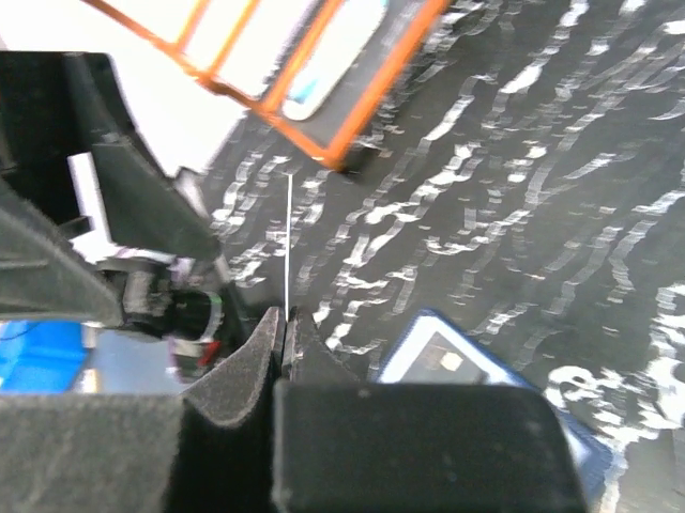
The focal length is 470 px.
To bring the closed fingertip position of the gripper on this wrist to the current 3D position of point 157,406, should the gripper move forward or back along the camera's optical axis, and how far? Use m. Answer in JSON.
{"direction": "back", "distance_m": 0.113}

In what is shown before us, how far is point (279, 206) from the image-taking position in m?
0.550

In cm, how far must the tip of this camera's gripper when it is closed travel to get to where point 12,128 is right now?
16.0

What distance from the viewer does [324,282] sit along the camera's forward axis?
1.507 ft

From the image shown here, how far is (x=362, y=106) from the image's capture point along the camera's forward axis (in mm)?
467

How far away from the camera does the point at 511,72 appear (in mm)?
386

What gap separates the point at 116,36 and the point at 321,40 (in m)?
0.278

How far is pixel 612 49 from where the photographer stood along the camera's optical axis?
33.5 centimetres

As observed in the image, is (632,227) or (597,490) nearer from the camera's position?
(597,490)

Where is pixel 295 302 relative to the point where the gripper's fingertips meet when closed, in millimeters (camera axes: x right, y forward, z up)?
(-31, 330, -29)

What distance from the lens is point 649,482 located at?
249 millimetres

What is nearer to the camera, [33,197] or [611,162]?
[33,197]

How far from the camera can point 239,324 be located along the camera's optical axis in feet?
1.746

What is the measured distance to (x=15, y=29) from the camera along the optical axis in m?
0.537

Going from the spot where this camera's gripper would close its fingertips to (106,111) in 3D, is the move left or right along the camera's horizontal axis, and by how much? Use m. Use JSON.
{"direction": "left", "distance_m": 0.099}

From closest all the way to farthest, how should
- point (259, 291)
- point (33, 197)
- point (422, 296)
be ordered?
point (33, 197), point (422, 296), point (259, 291)

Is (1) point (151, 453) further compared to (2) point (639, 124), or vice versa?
(2) point (639, 124)

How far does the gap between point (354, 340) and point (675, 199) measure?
0.818ft

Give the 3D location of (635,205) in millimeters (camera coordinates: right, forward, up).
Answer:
(179, 295, 31)

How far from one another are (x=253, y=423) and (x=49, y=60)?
229 millimetres

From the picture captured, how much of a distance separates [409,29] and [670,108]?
0.240m

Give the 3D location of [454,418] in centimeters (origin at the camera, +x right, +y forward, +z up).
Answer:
(0.8, 3.3, -1.1)

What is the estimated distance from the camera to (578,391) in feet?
0.931

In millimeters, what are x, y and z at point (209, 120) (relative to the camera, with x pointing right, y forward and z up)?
(-211, 719, 215)

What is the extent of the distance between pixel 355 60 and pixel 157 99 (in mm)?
329

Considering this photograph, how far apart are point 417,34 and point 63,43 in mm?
451

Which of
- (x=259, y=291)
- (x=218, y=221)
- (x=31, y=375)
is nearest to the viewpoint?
(x=259, y=291)
